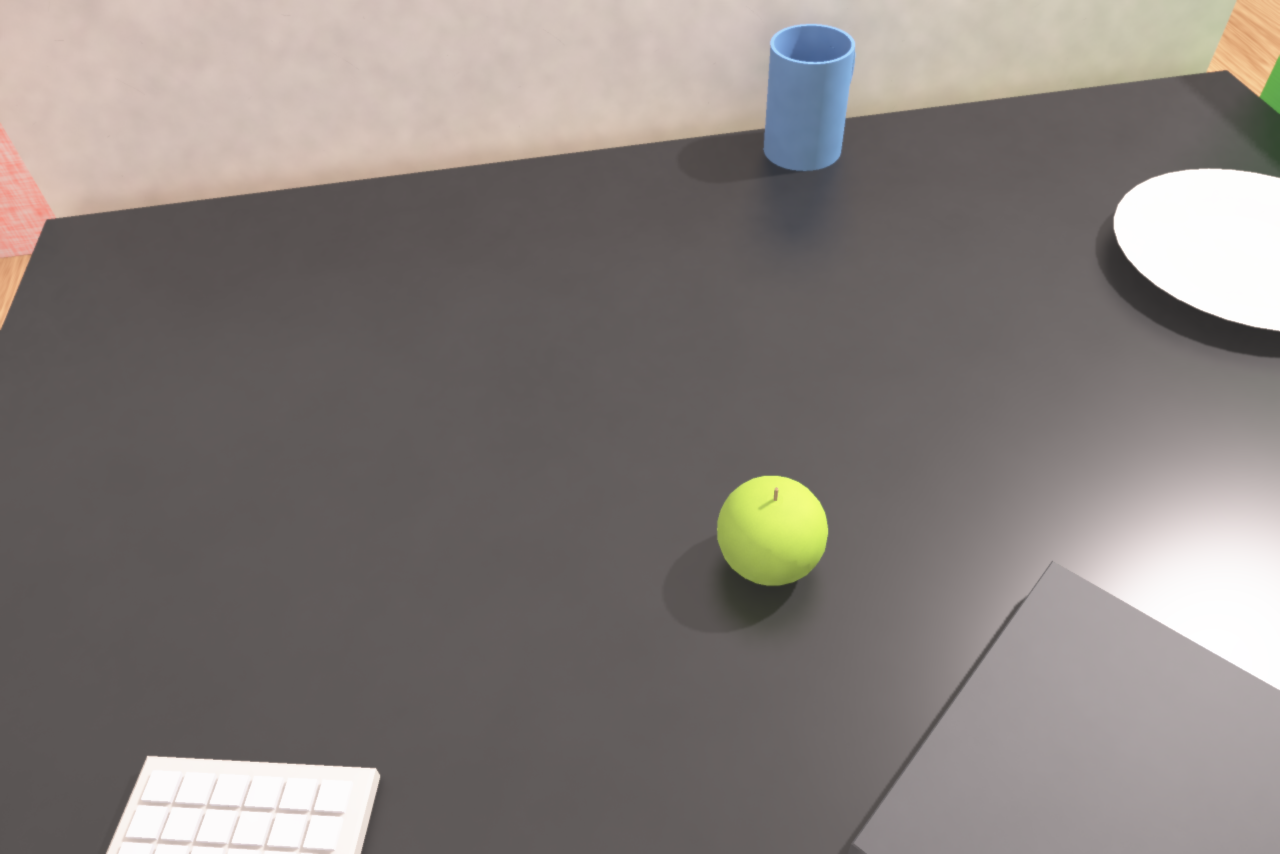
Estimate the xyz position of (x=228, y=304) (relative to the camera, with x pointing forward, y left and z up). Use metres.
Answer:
(0.812, 0.347, 0.103)

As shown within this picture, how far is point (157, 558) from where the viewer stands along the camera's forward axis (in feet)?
2.10

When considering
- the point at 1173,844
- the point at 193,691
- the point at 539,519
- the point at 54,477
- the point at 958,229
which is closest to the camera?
the point at 1173,844

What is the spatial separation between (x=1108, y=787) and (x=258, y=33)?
2.838 feet

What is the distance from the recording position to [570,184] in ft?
2.99

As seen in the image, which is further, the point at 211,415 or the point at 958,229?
the point at 958,229

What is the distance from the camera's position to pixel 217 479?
2.241ft

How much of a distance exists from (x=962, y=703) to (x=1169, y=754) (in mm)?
104

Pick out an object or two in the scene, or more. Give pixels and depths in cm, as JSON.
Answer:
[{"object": "mug", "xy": [807, 95], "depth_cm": 85.5}]

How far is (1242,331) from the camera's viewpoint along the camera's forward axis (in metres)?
0.74

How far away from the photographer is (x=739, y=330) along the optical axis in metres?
0.77

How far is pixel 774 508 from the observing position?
0.57 metres

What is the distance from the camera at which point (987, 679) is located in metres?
0.53

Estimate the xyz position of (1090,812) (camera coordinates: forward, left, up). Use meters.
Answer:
(0.479, -0.224, -0.192)

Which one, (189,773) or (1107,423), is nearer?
(189,773)

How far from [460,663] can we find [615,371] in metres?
0.26

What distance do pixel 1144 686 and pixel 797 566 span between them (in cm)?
19.6

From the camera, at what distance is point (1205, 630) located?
57.5 centimetres
